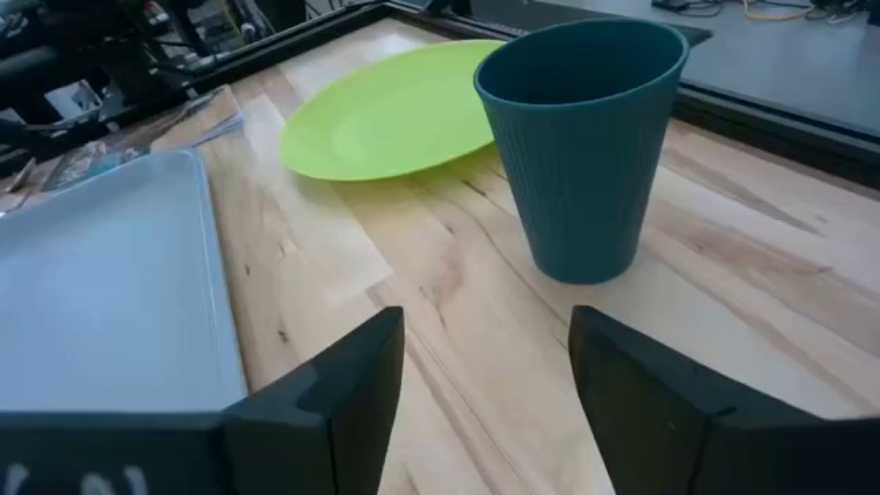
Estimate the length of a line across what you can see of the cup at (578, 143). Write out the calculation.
Physical size ~ 7.0 cm
Edges: (488, 120), (656, 164)
Apparent size = sqrt((656 - 488)**2 + (164 - 120)**2) = 174 px
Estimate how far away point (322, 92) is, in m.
0.464
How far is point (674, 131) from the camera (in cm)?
30.5
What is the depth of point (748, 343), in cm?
18.8
